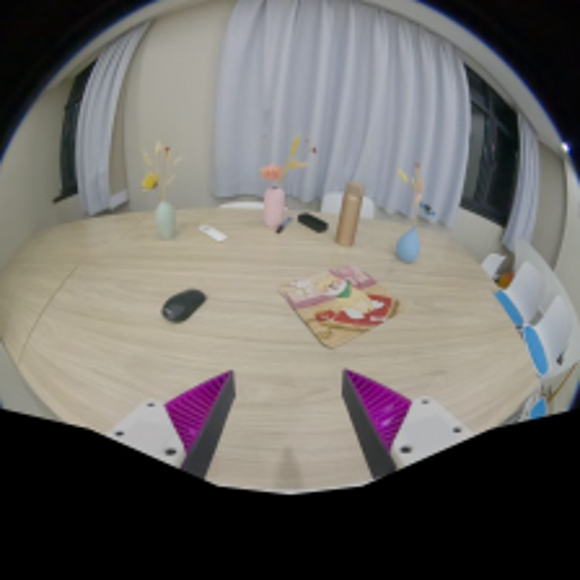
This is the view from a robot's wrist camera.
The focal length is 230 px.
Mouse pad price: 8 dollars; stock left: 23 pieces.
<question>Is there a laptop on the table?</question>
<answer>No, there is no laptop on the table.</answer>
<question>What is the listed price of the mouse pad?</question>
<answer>8 dollars</answer>
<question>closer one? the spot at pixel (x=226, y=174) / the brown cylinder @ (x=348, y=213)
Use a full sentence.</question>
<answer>In the comparison between the spot at pixel (x=226, y=174) and the brown cylinder @ (x=348, y=213), the closer to the camera is the brown cylinder @ (x=348, y=213).</answer>
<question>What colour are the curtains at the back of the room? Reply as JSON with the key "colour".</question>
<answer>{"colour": "light grey"}</answer>
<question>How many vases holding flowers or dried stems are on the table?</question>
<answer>There are three vases on the table.</answer>
